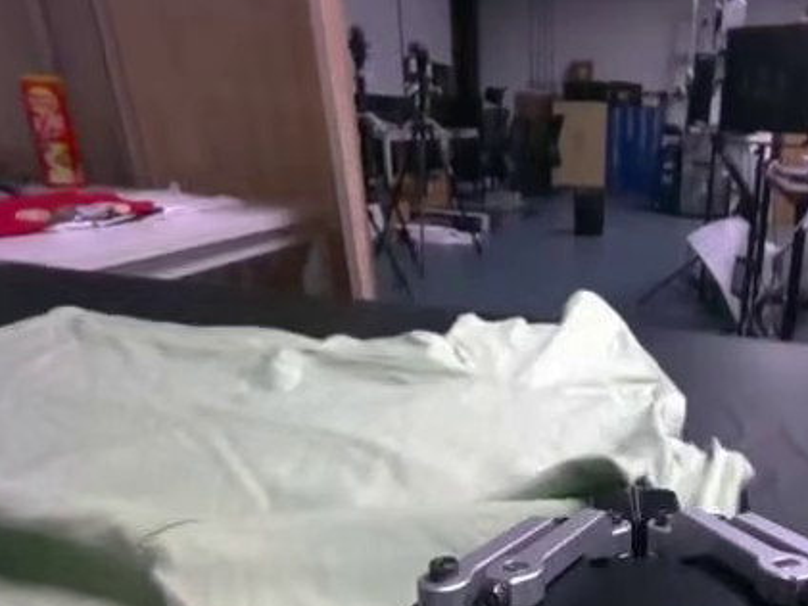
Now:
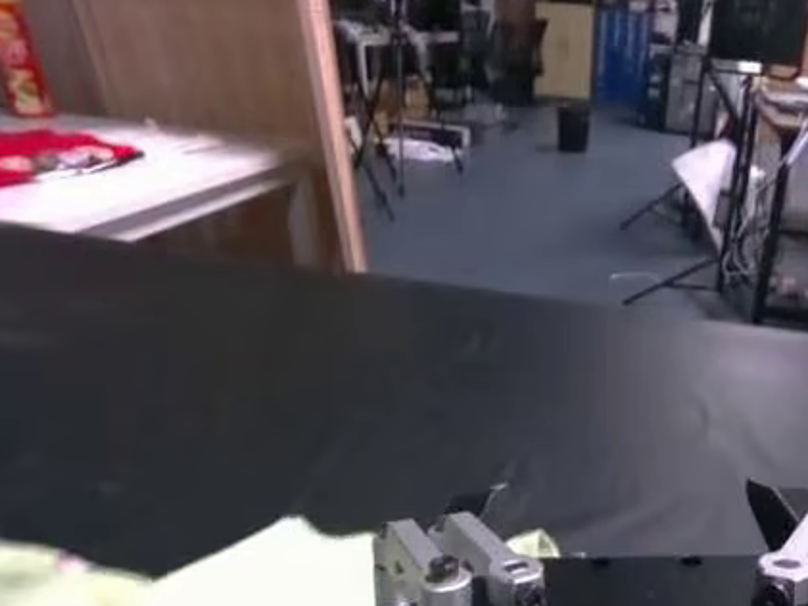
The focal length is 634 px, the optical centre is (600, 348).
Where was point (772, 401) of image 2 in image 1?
out of view
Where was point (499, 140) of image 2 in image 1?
[518, 225]
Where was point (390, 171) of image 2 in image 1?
[411, 254]
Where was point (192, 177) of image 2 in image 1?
[205, 230]
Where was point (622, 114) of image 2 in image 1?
[637, 200]
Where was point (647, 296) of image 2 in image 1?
hidden
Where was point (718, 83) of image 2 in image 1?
[730, 163]
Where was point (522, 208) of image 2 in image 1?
[540, 286]
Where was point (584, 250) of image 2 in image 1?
hidden
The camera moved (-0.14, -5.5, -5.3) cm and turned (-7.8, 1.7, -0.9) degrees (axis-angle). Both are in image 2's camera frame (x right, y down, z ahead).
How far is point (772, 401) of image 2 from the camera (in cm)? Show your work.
Match in image 1: out of view, so can't triangulate
Estimated depth ≈ 47.4 cm
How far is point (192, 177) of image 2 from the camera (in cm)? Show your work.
Match in image 1: (205, 230)
Lens distortion: small
With the camera's turn undone = (205, 230) rotated by (7.8, -1.7, 0.9) degrees = (166, 128)
Shift in y = 128 − 177 = -49 px
Pixels from centre = 128 − 348 = -220 px
Depth = (focal length × move down − pixels from centre × move ahead) / shift = (634 × (-5.5) − (-220) × (-5.3)) / (-49) = (-3487 − 1166) / (-49) = -4653 / (-49) = 95.0 cm
